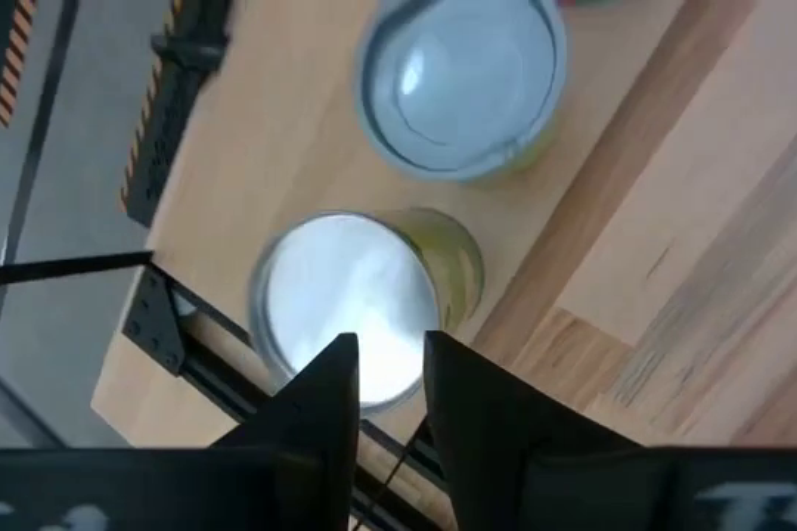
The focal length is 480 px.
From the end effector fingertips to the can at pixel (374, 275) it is 1.2 in.
